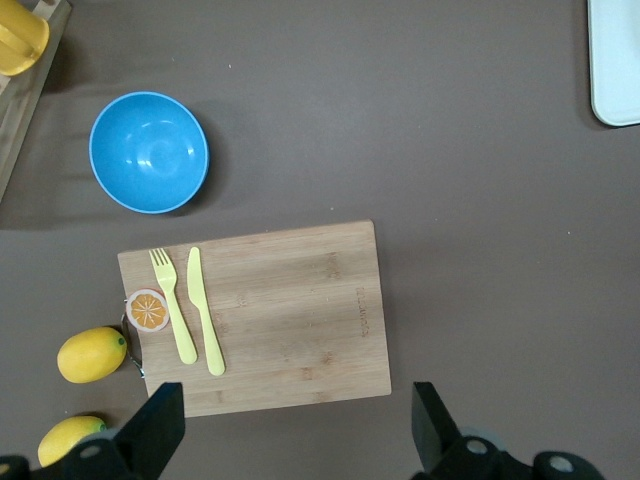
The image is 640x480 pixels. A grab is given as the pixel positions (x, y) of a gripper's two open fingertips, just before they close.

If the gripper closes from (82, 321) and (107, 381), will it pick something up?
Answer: Yes

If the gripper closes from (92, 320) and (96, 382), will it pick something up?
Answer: Yes

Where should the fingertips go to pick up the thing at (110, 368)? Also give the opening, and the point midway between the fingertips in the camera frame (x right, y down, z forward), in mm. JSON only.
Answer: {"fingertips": [[75, 325], [118, 376]], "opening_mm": 86, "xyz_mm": [-294, 139, 501]}

